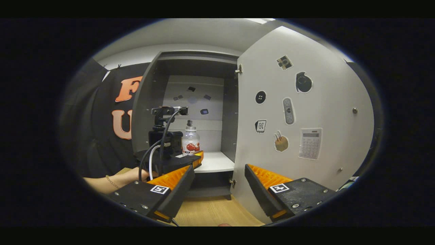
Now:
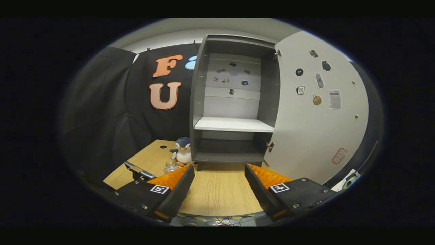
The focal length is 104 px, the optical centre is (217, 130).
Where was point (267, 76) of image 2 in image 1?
[229, 101]
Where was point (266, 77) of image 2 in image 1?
[229, 103]
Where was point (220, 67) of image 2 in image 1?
[177, 93]
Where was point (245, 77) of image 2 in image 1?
[204, 104]
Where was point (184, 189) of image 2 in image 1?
on the gripper
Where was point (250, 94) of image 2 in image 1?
[211, 124]
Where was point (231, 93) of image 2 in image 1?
[188, 125]
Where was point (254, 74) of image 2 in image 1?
[216, 99]
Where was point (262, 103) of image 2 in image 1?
[223, 134]
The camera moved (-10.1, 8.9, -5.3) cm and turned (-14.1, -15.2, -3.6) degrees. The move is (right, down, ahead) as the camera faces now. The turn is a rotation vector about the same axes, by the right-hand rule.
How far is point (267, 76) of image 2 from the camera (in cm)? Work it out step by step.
Match in image 1: (229, 101)
Lens distortion: too large to triangulate
Depth by eye ≈ 48.3 cm
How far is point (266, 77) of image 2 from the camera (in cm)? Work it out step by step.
Match in image 1: (229, 103)
Lens distortion: too large to triangulate
Depth by eye ≈ 49.2 cm
